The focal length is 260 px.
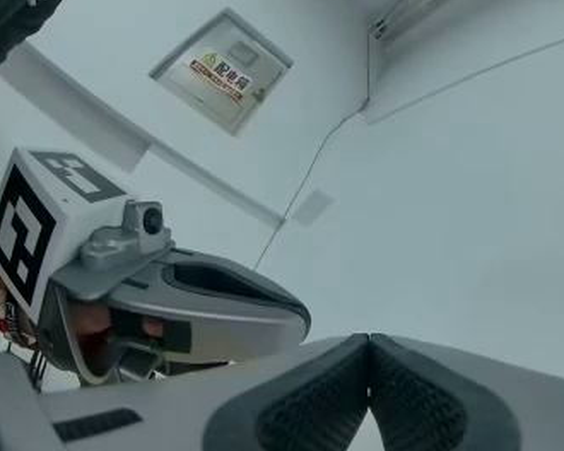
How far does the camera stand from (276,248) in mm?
1251

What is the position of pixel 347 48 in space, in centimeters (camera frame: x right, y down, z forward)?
(35.8, -114.7, 142.3)

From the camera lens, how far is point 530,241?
349 mm

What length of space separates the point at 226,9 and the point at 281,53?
1.241ft

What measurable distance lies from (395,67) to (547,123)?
1.235 metres

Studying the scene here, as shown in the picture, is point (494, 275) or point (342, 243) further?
point (342, 243)

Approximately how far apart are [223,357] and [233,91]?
128.0 cm

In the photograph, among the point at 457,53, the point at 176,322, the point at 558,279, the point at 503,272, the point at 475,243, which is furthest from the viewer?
the point at 457,53

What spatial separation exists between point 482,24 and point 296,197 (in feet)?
4.169

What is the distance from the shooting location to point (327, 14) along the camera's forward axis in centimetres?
137.7

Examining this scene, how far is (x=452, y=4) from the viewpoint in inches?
40.00

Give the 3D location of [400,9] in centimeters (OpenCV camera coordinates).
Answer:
(69.4, -148.0, 128.0)

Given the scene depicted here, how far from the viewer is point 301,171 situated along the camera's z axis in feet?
4.154

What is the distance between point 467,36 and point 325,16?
3.042ft

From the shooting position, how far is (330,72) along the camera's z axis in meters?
1.366

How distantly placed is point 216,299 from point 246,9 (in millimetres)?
1592

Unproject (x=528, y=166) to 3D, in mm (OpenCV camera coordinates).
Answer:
(554, -133, 402)

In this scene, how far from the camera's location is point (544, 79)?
1.362 feet

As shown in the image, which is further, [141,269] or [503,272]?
[503,272]

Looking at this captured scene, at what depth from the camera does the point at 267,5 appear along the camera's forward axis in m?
1.228

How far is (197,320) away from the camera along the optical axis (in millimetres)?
129

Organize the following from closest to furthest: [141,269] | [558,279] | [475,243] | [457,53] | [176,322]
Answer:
[176,322], [141,269], [558,279], [475,243], [457,53]

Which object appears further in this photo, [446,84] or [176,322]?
[446,84]
